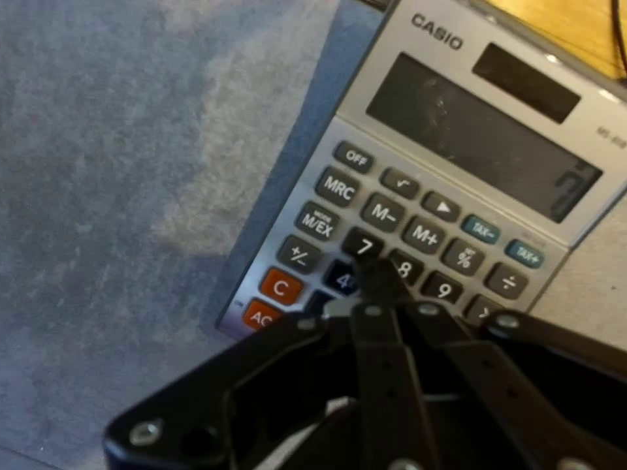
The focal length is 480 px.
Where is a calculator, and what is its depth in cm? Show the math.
Position in the image: (487, 144)
Edge pixels: (315, 145), (553, 276)
Apparent size = √((553 − 315)² + (276 − 145)²) = 272 px
Physical size ≈ 10.3 cm
Distance = focal length × physical size / apparent size = 480 × 10.3 / 272 = 18.2 cm
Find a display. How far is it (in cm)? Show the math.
Position in the image: (432, 111)
Edge pixels: (383, 82), (579, 199)
Apparent size = √((579 − 383)² + (199 − 82)²) = 228 px
Physical size ≈ 8.3 cm
Distance = focal length × physical size / apparent size = 480 × 8.3 / 228 = 17.5 cm
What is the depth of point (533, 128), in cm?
16.5
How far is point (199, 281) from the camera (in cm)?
19.4
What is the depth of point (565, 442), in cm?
7.3
